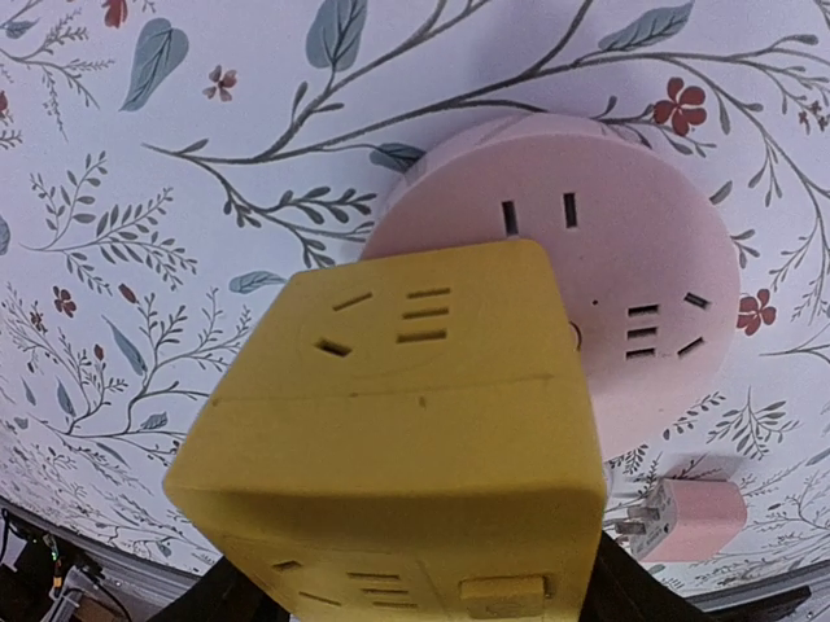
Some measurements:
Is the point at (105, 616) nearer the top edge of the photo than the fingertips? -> no
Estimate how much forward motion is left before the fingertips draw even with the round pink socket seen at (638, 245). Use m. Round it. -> 0.03 metres
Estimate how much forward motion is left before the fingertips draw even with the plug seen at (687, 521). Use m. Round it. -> 0.03 metres
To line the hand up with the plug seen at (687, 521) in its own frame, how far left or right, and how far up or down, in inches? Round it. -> 4 inches right and 2 inches down
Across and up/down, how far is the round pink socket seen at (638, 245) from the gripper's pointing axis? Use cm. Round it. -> 5 centimetres right and 6 centimetres up
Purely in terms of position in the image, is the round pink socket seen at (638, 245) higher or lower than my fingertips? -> higher
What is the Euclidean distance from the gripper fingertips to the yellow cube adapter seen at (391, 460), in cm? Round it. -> 5 centimetres
